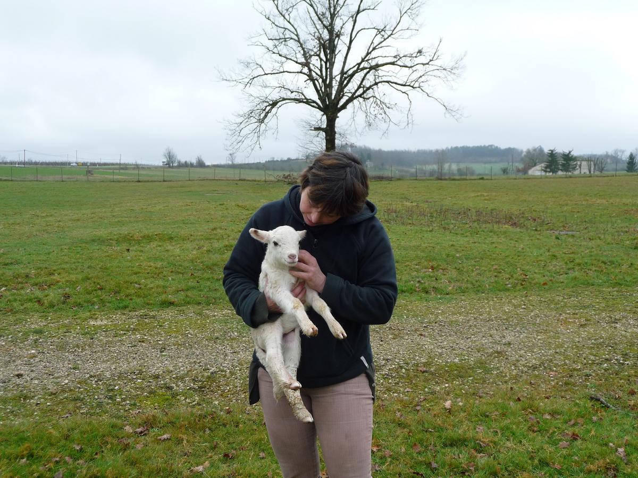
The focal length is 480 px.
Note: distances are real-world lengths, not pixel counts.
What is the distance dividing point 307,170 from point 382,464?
3.70 m

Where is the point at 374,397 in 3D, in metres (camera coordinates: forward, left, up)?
(3.07, -0.35, -1.01)

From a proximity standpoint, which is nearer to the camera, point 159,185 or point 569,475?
point 569,475

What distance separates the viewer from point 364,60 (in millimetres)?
36812

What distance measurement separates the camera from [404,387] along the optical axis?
7.36 m

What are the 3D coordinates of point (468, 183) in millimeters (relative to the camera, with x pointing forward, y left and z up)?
(45938, -14195, 5270)

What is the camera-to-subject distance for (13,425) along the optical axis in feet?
18.3

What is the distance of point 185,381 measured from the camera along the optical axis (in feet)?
24.3

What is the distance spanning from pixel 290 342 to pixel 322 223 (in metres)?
0.78

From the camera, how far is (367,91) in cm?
3597

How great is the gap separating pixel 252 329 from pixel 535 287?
11.8 meters

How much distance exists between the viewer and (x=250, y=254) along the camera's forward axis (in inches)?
132

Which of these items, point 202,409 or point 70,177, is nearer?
point 202,409

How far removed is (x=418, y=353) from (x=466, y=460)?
11.4 ft

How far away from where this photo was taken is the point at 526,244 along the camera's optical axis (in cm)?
1783

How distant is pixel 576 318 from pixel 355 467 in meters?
9.49

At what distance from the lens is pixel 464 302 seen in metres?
11.9

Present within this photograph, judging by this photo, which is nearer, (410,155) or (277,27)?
(277,27)

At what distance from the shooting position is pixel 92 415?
6164 millimetres

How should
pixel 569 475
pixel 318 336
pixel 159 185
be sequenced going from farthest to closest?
pixel 159 185 → pixel 569 475 → pixel 318 336

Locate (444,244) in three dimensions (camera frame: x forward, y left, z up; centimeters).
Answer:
(1755, -454, -18)

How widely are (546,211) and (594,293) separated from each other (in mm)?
15582

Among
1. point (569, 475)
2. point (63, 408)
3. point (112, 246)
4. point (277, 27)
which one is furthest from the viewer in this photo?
point (277, 27)
